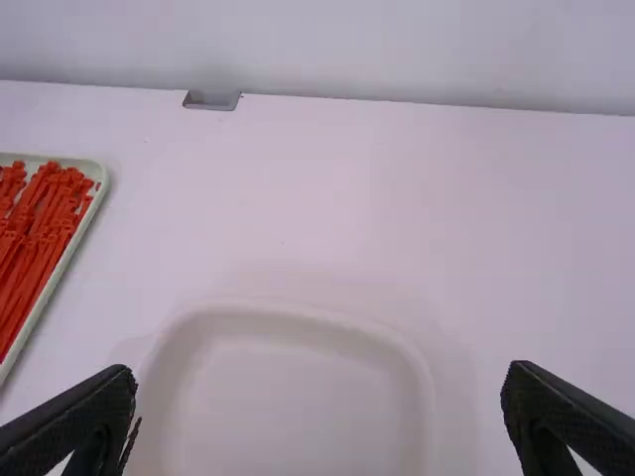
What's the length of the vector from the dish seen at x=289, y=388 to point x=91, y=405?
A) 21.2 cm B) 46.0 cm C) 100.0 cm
A

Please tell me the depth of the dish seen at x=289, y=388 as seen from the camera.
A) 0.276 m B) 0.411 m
A

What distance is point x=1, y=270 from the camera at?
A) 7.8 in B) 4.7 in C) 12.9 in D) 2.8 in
C

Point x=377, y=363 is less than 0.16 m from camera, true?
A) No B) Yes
A

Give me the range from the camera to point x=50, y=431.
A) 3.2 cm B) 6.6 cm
B

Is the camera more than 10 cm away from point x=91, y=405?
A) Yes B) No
B

